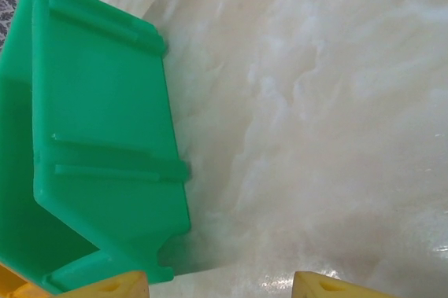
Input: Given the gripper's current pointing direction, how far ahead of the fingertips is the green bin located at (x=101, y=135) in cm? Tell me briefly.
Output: 7.2 cm.
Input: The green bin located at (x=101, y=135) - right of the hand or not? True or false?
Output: false
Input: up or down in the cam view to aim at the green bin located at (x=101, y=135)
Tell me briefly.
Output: That's a move up.
